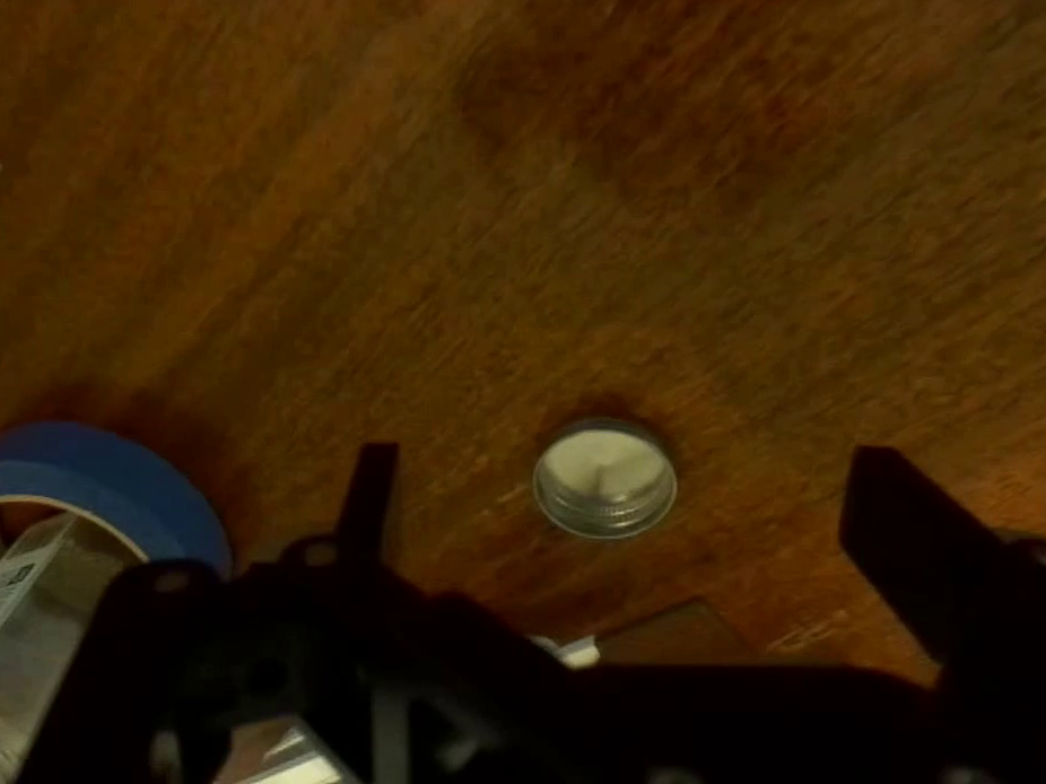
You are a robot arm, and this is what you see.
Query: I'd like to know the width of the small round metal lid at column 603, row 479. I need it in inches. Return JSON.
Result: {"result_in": 1.8}
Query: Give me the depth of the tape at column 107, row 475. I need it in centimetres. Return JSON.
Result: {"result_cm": 27.4}
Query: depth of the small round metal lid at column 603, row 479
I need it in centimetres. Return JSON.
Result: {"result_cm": 26.9}
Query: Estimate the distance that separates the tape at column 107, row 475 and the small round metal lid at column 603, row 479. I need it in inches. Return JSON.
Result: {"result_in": 6.4}
